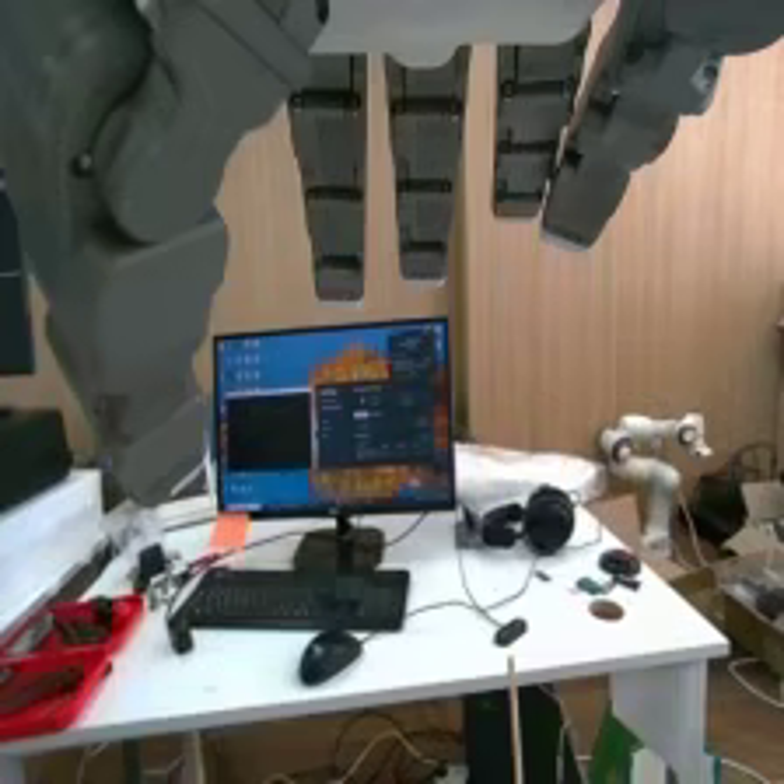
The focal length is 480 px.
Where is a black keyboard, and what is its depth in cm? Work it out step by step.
Pixel: (225, 596)
Opposite edges: (190, 598), (404, 598)
Span in the image = 404 − 190 = 214 px
Physical span ≈ 41.7 cm
Depth = focal length × physical span / span in the image = 480 × 41.7 / 214 = 93.5 cm
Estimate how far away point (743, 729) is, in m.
1.650
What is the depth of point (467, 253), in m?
2.516
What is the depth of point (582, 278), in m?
2.573
